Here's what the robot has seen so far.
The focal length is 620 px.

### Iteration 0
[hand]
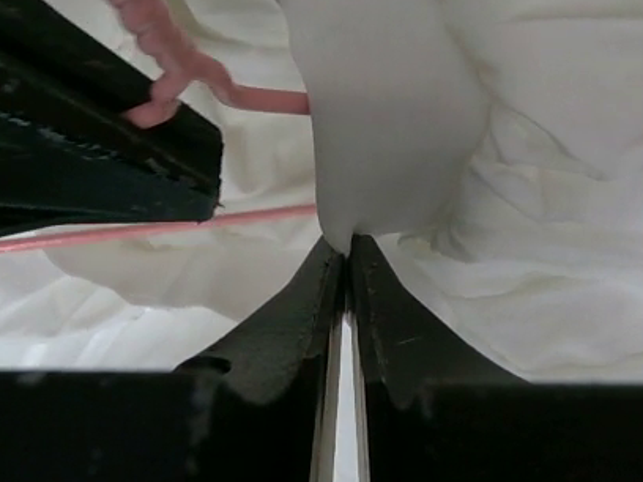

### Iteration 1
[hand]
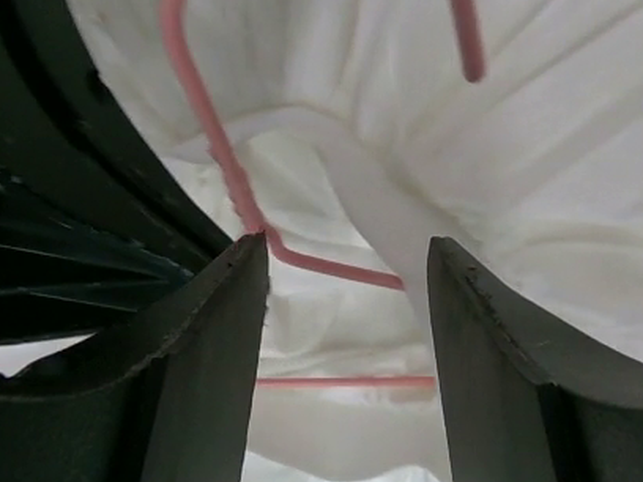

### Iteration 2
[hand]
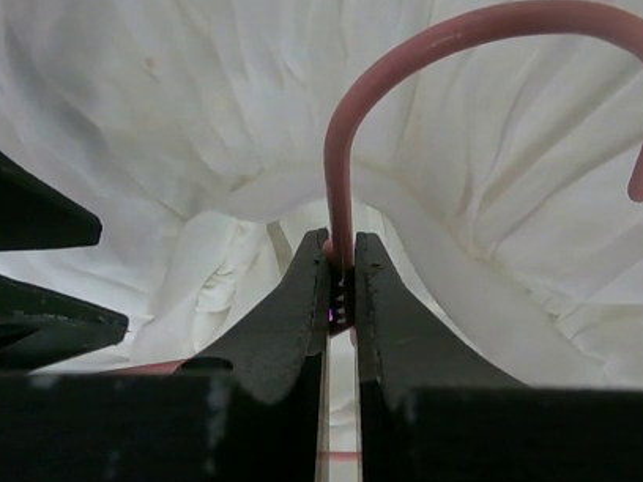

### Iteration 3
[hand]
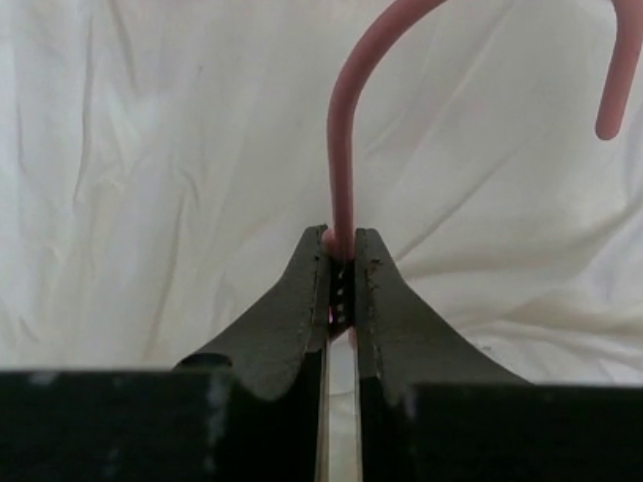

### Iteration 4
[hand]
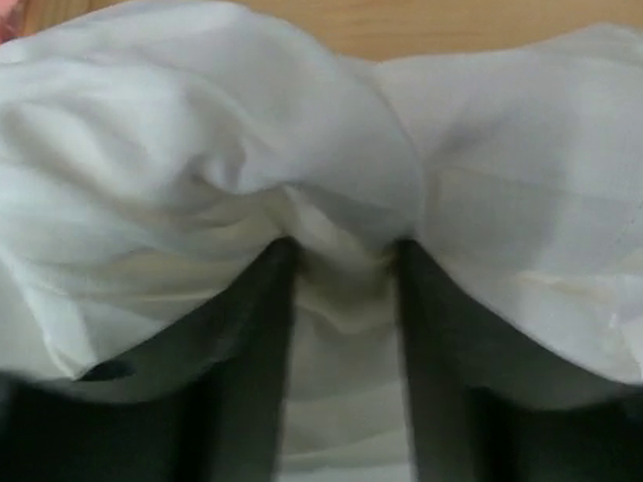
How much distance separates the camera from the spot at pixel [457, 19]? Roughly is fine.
39 centimetres

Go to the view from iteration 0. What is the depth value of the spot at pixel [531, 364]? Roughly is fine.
24 centimetres

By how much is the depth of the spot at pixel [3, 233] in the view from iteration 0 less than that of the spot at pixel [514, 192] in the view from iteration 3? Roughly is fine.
15 centimetres

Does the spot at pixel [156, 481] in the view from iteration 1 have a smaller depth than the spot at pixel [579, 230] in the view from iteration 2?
Yes

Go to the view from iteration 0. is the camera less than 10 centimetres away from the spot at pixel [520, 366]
No

